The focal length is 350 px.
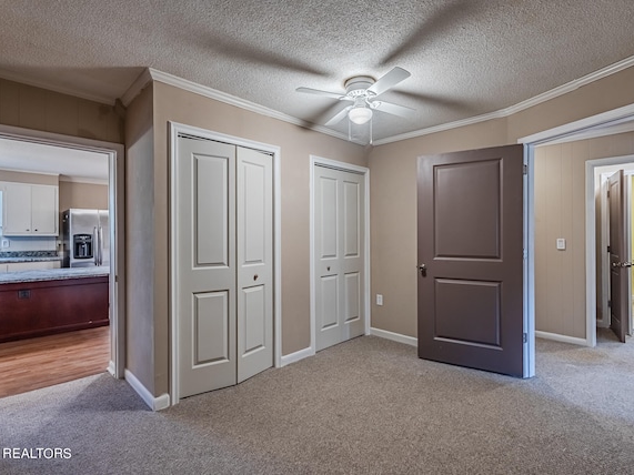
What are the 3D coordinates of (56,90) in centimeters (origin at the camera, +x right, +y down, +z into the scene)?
(-199, -112, 270)

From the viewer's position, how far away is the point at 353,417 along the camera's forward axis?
7.63 ft

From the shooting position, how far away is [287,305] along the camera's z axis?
3350 millimetres

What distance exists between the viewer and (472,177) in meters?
3.09

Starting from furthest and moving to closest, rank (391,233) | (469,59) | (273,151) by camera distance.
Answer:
(391,233)
(273,151)
(469,59)

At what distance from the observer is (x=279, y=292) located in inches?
128

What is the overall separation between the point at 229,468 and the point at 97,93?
2.87 metres

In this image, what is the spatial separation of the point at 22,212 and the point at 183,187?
480 cm

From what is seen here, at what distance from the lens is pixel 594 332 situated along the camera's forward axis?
12.0 ft

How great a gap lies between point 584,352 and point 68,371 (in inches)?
200

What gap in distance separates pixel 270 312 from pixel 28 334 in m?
3.34

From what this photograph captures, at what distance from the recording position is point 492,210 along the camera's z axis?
118 inches

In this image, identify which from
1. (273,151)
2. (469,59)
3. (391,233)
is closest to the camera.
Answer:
(469,59)

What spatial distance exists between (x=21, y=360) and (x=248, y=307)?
257 centimetres

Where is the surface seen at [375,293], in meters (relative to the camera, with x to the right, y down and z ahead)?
(0.72, 0.69, 4.23)

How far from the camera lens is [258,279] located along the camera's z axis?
3.09 m

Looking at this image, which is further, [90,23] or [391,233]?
[391,233]

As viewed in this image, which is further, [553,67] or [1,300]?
[1,300]

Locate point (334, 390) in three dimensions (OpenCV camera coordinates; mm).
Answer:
(144, 1209, 2749)

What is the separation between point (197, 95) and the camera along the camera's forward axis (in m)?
2.68

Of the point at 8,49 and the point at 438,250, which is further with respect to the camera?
the point at 438,250

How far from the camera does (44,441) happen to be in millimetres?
2139

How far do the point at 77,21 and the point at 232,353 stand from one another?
238 centimetres
